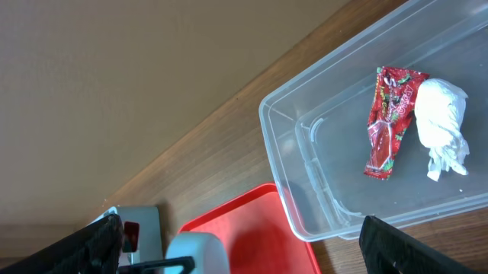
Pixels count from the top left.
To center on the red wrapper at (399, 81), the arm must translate right.
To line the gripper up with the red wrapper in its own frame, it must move 0.009 m up.
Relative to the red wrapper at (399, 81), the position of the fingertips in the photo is lower.
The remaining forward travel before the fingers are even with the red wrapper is 0.226 m.
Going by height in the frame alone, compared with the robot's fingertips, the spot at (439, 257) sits lower.
